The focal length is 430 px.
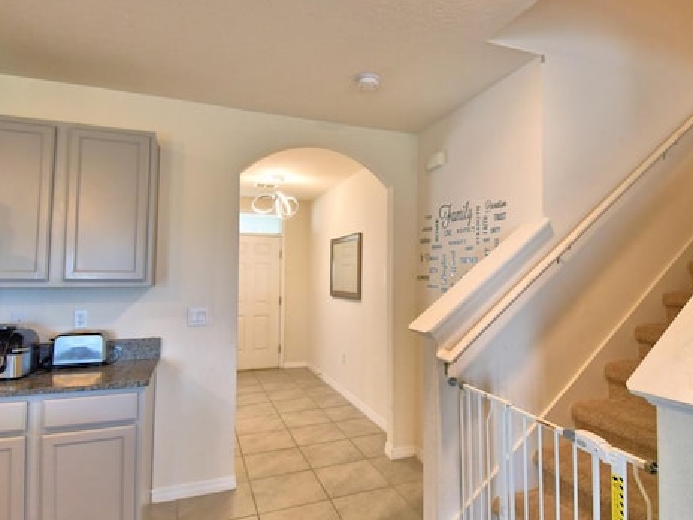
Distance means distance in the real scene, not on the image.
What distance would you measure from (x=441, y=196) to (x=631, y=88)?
4.24 feet

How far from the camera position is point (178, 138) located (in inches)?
113

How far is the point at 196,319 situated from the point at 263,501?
4.03 feet

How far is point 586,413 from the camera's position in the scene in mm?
2108

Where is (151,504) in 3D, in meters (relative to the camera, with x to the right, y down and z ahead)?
(-1.18, 1.50, 2.73)

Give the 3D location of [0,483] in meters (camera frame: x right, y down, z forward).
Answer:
(-1.58, 1.03, 2.09)

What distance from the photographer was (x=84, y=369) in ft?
8.16

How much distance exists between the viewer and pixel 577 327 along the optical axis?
2.26m

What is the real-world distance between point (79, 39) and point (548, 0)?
7.72ft

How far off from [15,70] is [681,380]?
11.1 feet

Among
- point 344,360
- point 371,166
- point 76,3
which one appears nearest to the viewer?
point 76,3

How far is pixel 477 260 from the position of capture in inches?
103

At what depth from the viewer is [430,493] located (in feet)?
6.60

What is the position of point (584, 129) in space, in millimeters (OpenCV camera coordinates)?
(1290, -706, 2212)

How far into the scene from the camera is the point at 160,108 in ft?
9.30

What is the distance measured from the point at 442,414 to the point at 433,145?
1.98 meters

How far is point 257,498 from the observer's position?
9.18ft

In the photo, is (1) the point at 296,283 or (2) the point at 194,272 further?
(1) the point at 296,283

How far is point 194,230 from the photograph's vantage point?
289cm

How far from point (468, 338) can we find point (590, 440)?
690 mm

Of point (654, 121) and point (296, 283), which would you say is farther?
point (296, 283)

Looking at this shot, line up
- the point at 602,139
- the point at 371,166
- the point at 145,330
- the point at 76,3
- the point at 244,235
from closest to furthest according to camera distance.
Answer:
the point at 76,3 → the point at 602,139 → the point at 145,330 → the point at 371,166 → the point at 244,235

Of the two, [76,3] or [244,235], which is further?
[244,235]
